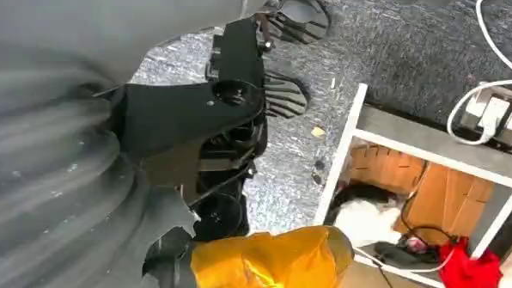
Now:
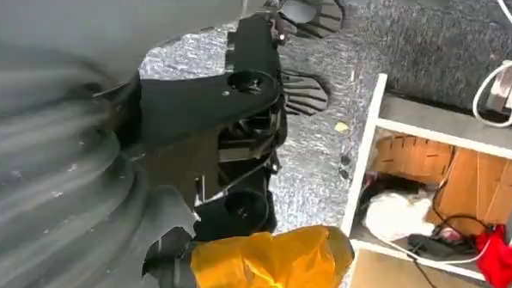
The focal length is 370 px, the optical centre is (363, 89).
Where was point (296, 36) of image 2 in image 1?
[281, 40]
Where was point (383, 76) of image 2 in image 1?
[363, 86]
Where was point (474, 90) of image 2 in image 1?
[450, 107]
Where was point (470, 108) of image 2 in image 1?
[444, 124]
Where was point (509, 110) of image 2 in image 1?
[482, 129]
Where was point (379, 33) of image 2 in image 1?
[363, 45]
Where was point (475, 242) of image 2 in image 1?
[439, 252]
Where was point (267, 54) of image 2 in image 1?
[252, 61]
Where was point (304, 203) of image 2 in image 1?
[274, 203]
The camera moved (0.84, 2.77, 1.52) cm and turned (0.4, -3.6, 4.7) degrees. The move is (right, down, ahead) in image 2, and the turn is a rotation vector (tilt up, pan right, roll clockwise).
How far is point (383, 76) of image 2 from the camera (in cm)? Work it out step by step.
Same point in image 1: (363, 86)
Lens distortion: small
Corrected for the turn = (363, 86) rotated by (-0.4, 3.6, -4.7) degrees = (386, 88)
Parallax in y = 88 - 76 = 12 px
Pixels from centre = 88 - 89 = -1 px
Depth = (focal length × move down - pixels from centre × move ahead) / parallax = (370 × 2.77 - (-1) × 1.52) / 12 = (1024.9 - (-1.52)) / 12 = 1026.42 / 12 = 85.5 cm
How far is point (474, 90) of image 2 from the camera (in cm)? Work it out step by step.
Same point in image 1: (450, 107)
Lens distortion: small
Corrected for the turn = (450, 107) rotated by (-0.4, 3.6, -4.7) degrees = (476, 102)
Parallax in y = 102 - 90 = 12 px
Pixels from centre = 102 - 89 = 13 px
Depth = (focal length × move down - pixels from centre × move ahead) / parallax = (370 × 2.77 - 13 × 1.52) / 12 = (1024.9 - 19.76) / 12 = 1005.14 / 12 = 83.8 cm
